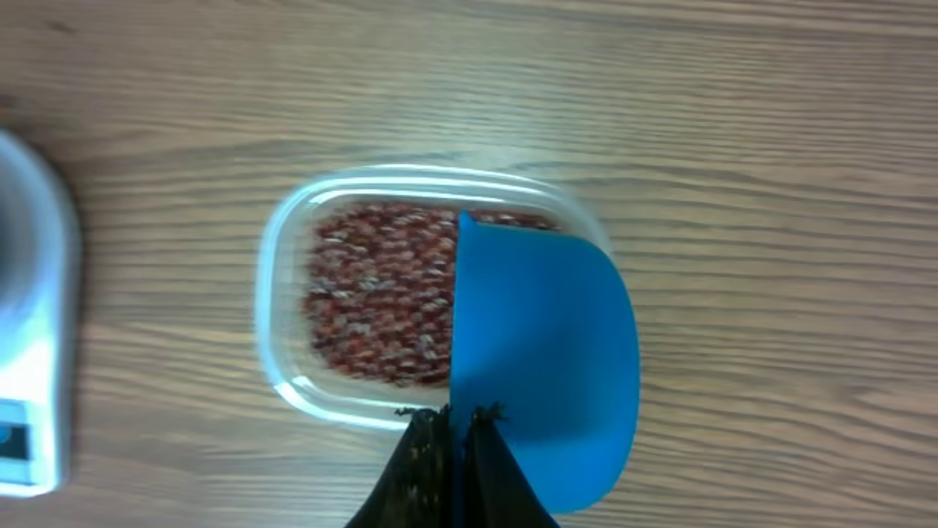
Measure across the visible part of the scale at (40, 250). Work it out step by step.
Real size ≈ 20.0 cm
Edge pixels: (40, 159), (40, 493)
Size in the image = 493 - 159 = 334 px
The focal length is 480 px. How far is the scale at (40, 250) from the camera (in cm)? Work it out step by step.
Distance from the camera = focal length · real size / size in the image = 480 · 20.0 / 334 = 28.7 cm
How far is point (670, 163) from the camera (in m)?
0.27
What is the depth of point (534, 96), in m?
0.28
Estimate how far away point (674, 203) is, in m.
0.27
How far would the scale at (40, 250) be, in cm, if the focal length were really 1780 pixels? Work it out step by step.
Distance from the camera = focal length · real size / size in the image = 1780 · 20.0 / 334 = 106.6 cm
